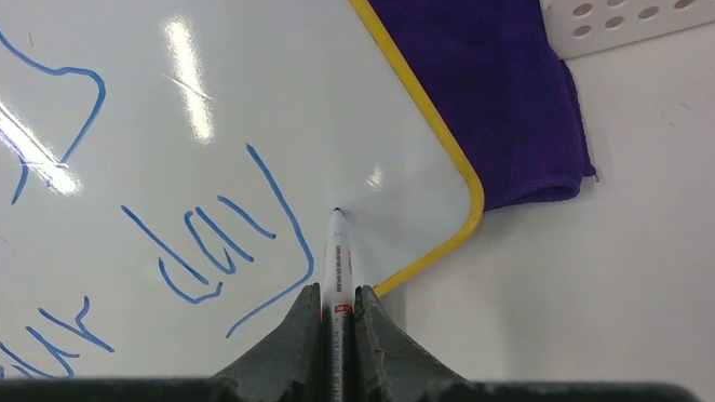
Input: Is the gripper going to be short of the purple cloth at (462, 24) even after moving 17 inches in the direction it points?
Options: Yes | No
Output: No
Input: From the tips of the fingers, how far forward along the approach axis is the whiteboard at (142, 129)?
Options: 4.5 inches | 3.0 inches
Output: 3.0 inches
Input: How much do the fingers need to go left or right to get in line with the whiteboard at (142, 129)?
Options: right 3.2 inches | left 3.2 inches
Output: left 3.2 inches
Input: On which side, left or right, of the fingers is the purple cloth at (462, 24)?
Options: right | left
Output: right
